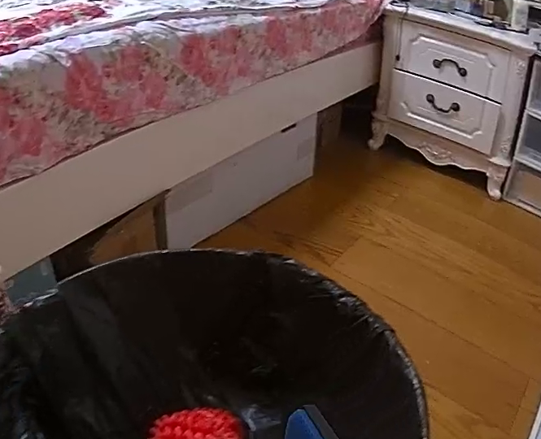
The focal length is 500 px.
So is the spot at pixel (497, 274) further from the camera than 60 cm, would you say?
Yep
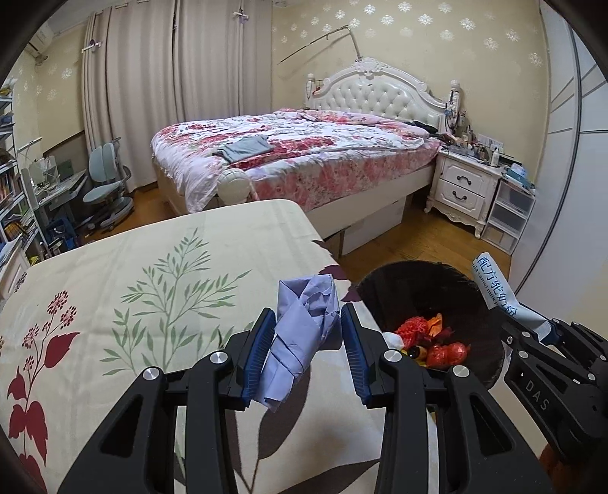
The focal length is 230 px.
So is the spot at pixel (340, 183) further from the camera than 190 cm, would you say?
Nope
